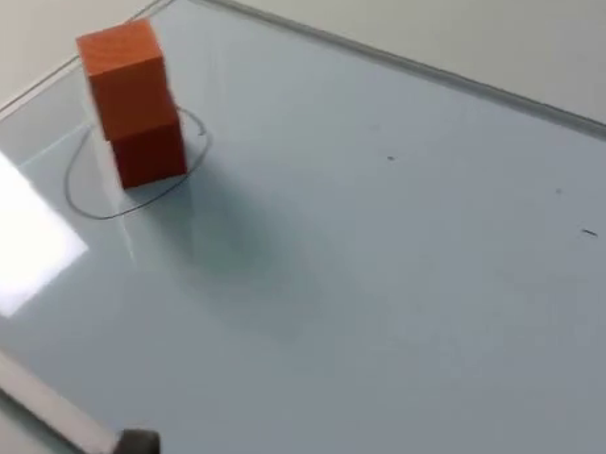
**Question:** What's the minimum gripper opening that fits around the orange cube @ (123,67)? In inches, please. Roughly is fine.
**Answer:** Around 2 inches

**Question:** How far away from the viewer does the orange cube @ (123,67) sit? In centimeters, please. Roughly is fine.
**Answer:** Around 50 centimeters

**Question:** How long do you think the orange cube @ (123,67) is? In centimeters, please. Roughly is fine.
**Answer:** Around 11 centimeters

